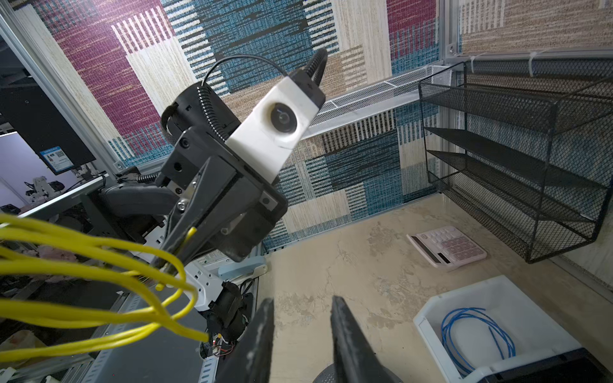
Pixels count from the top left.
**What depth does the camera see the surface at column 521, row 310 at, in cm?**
37.3

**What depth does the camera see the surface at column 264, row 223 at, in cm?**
19.4

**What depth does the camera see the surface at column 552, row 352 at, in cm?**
30.5

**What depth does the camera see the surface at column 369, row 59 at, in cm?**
61.7

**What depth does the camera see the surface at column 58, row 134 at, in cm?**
67.0

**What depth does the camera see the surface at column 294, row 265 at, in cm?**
69.6

